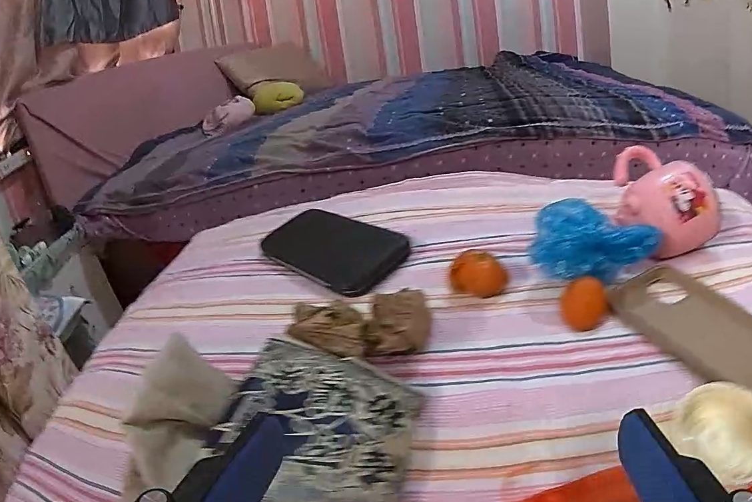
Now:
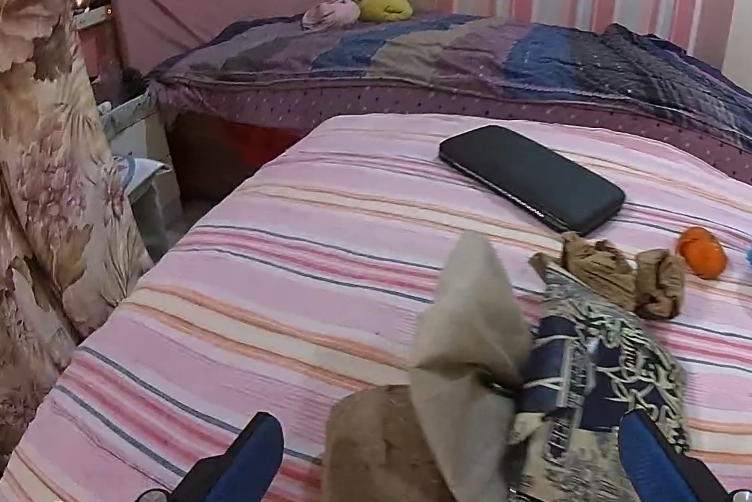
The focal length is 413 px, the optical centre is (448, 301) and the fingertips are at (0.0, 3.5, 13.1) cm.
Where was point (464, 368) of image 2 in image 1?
[158, 424]
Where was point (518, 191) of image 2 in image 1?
[311, 268]
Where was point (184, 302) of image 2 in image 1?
[83, 410]
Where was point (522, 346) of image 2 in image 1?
[217, 402]
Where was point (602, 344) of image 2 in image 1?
[282, 392]
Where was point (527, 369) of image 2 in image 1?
[220, 418]
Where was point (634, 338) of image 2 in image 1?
[328, 380]
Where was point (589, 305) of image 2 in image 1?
[290, 362]
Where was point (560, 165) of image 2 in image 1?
[353, 231]
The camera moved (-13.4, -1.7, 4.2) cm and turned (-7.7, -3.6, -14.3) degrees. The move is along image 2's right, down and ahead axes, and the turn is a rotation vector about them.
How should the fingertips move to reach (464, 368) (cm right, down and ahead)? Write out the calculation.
Match in image 1: (158, 424)
Lens distortion: too large to triangulate
Estimated depth ≈ 11.9 cm
Right of the camera = (x − centre x) × depth / focal length = (464 − 448) × 11.9 / 413 = 0.5 cm
Down from the camera = (y − centre y) × depth / focal length = (368 − 301) × 11.9 / 413 = 1.9 cm
Offset = (right, down, depth) − fingertips = (0.5, 1.9, 11.9) − (0.0, 3.5, 13.1) = (0.5, -1.6, -1.2) cm
Between the fingers? maybe
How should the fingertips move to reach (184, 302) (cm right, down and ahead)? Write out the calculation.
Match in image 1: (83, 410)
Lens distortion: too large to triangulate
Estimated depth ≈ 20.9 cm
Right of the camera ≈ -15.7 cm
Down from the camera ≈ 0.1 cm
Offset = (right, down, depth) − fingertips = (-15.7, 0.1, 20.9) − (0.0, 3.5, 13.1) = (-15.7, -3.4, 7.8) cm
Between the fingers? no
